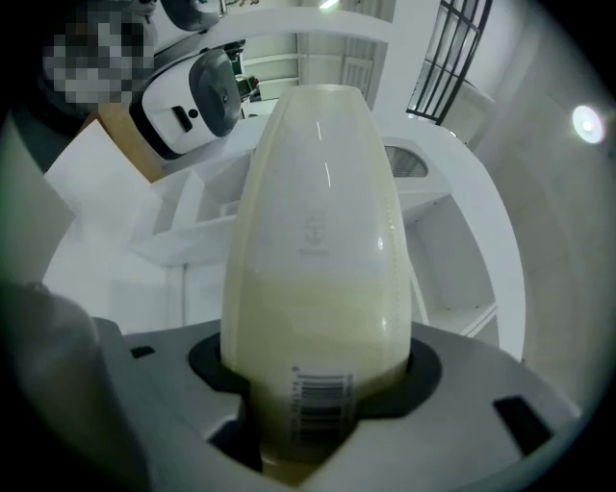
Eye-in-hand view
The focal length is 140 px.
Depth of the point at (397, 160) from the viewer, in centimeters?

about 41 centimeters

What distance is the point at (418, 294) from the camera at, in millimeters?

about 254 millimeters

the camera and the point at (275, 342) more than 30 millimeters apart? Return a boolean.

true

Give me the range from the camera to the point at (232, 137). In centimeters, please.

about 92 centimeters

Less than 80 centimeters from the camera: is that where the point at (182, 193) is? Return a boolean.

true

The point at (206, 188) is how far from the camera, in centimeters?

about 50 centimeters

